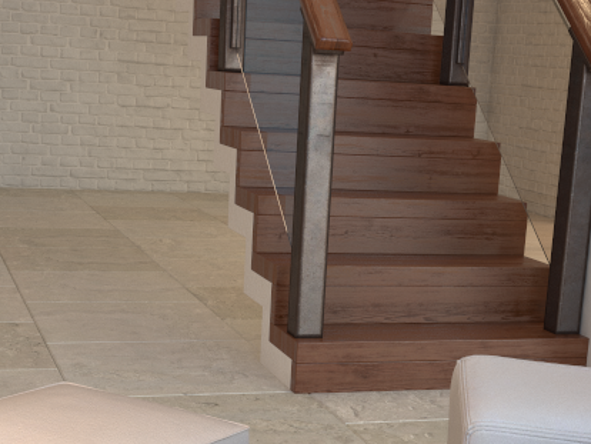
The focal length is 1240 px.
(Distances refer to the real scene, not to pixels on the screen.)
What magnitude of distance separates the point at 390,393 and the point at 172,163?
555 centimetres

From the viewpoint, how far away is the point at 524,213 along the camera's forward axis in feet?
14.5

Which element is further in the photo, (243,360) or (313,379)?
(243,360)

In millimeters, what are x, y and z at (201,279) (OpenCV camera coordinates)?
(-418, 261, 5615)

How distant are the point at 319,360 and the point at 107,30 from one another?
5.59 meters

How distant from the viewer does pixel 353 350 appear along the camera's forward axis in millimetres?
3765

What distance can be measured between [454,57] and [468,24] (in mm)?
139

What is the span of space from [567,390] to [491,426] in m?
0.16

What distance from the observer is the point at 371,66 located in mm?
4986

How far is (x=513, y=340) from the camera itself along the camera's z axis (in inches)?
155

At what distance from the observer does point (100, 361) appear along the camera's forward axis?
3997 mm

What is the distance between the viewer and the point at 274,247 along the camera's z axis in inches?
164

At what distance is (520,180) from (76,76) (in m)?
5.10

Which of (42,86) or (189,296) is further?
(42,86)

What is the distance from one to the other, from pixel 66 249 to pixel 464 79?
2.34 m

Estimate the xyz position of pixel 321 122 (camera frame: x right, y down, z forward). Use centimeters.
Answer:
(8, -29, 370)

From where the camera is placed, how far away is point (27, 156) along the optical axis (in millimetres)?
8829

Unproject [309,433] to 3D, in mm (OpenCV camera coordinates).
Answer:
(36, 571, 3326)

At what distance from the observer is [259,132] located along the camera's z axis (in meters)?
4.30

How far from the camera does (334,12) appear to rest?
3675mm

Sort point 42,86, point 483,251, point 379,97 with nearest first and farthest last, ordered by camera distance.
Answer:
point 483,251 → point 379,97 → point 42,86

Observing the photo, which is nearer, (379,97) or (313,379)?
(313,379)

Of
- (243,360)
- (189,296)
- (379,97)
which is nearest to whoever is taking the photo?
(243,360)
